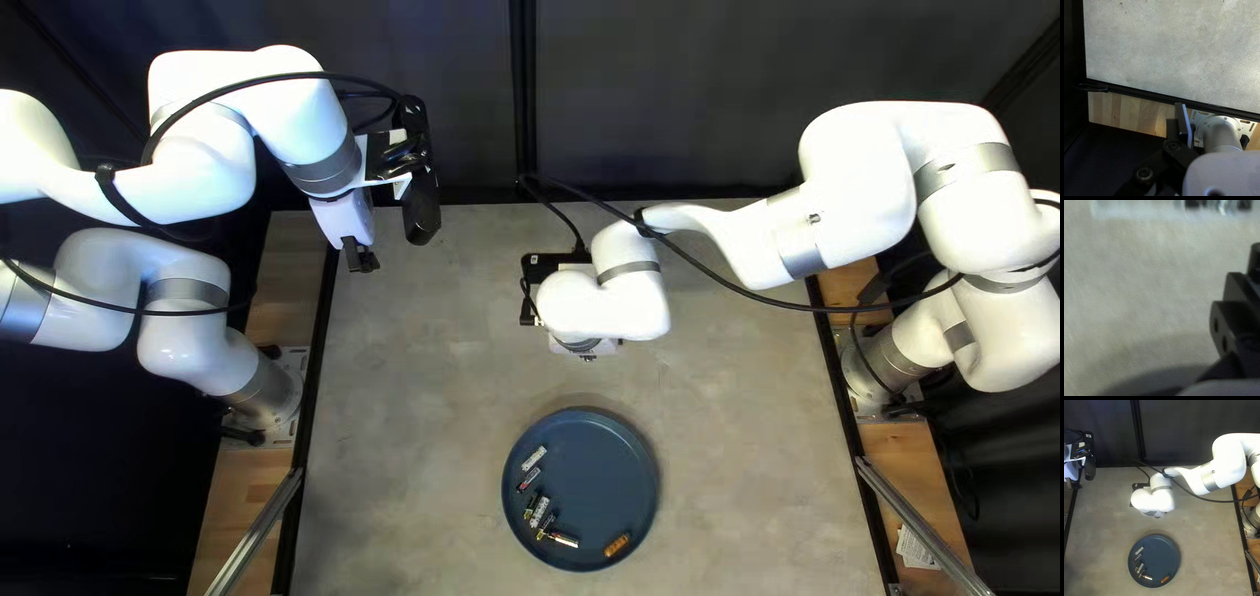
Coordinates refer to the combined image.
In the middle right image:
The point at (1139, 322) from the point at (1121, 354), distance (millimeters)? 25 mm
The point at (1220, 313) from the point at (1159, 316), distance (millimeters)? 110 mm
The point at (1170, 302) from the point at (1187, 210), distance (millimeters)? 67 mm
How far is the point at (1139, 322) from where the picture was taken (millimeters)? 250 mm
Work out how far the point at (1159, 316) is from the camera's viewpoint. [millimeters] 252 mm
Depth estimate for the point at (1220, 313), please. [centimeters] 14.5 cm
